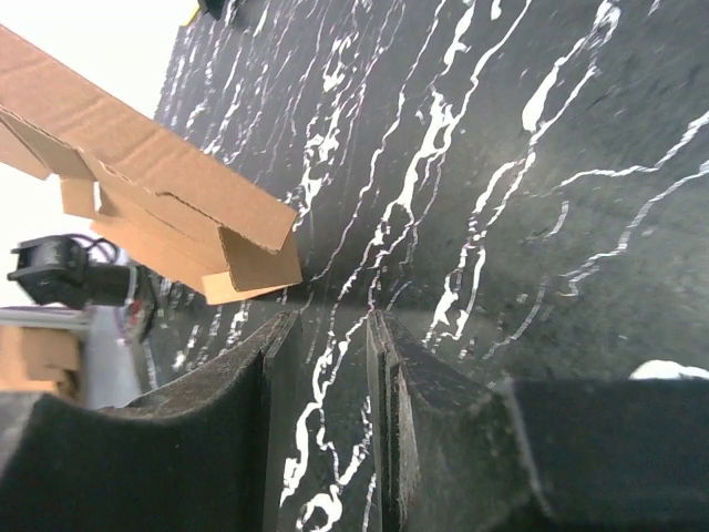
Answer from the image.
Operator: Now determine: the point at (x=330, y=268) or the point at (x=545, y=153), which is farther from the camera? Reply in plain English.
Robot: My answer is the point at (x=330, y=268).
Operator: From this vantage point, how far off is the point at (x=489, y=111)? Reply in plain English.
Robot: It's roughly 8.3 inches from the lens.
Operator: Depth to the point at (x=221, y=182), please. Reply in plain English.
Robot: That's 6.5 inches.
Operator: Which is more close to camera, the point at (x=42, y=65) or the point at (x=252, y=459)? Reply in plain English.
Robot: The point at (x=252, y=459) sits closer.
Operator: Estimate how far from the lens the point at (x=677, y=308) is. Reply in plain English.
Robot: I'd estimate 5.5 inches.
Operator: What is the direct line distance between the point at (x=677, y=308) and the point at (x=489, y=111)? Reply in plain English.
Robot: About 4.8 inches, straight-line.
